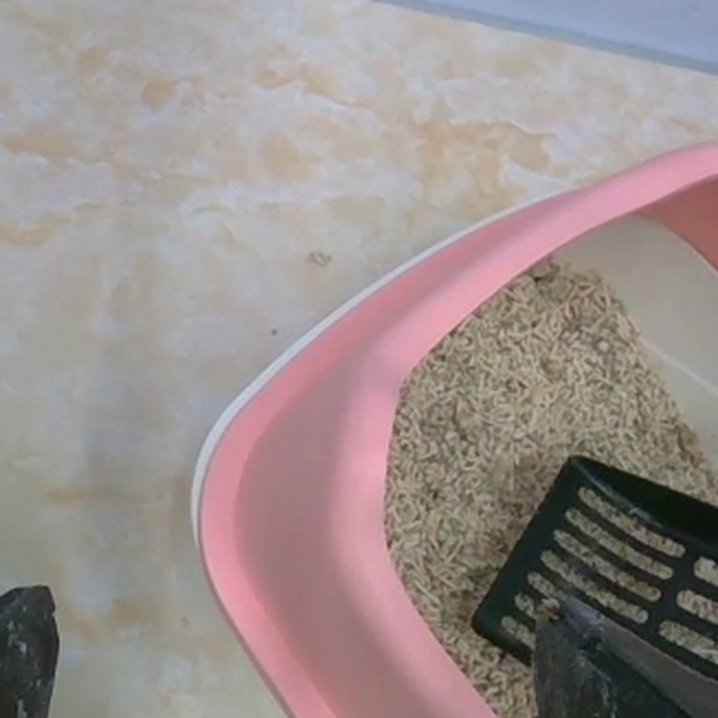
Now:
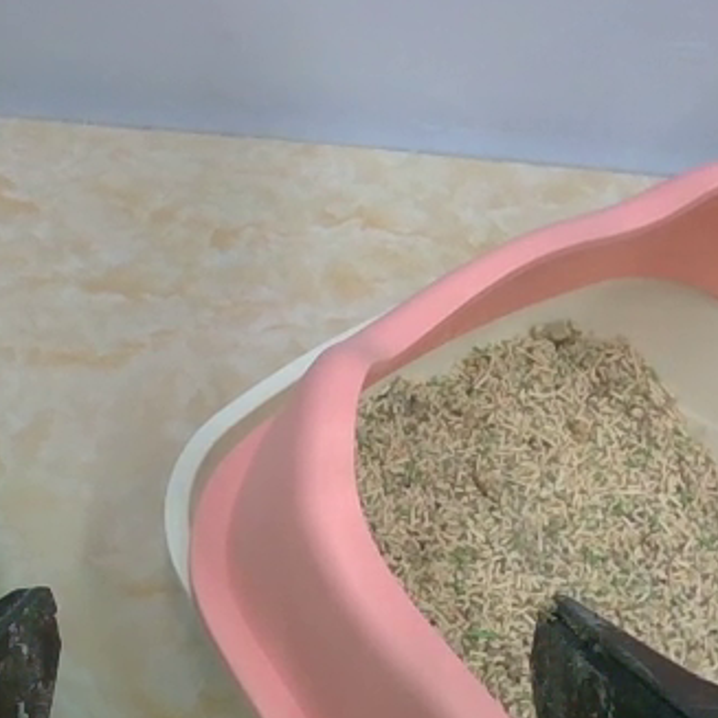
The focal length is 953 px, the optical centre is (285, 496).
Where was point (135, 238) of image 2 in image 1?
[59, 85]
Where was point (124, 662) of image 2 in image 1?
[44, 567]
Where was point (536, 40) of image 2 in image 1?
out of view
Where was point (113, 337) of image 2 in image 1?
[35, 208]
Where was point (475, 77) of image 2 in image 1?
out of view
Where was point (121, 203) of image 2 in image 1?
[45, 37]
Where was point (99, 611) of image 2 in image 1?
[20, 515]
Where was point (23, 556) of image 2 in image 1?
out of view
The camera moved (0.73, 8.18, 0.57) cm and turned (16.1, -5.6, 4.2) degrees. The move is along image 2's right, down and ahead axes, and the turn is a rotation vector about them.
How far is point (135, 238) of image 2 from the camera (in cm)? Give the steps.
Same point in image 1: (59, 85)
Lens distortion: small
Corrected for the turn = (59, 85) rotated by (-16.1, 5.6, -4.2) degrees = (151, 392)
Parallax in y = 392 - 238 = 154 px
Pixels from centre = 392 - 496 = -104 px
Depth = (focal length * move down - pixels from centre * move ahead) / parallax = (953 * 8.18 - (-104) * 0.57) / 154 = (7795.54 - (-59.28)) / 154 = 7854.82 / 154 = 51.0 cm
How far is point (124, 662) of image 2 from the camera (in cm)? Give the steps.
Same point in image 1: (44, 567)
Lens distortion: small
Corrected for the turn = (44, 567) rotated by (-16.1, 5.6, -4.2) degrees = (145, 861)
Parallax in y = 861 - 662 = 199 px
Pixels from centre = 861 - 496 = 365 px
Depth = (focal length * move down - pixels from centre * move ahead) / parallax = (953 * 8.18 - 365 * 0.57) / 199 = (7795.54 - 208.05) / 199 = 7587.49 / 199 = 38.1 cm
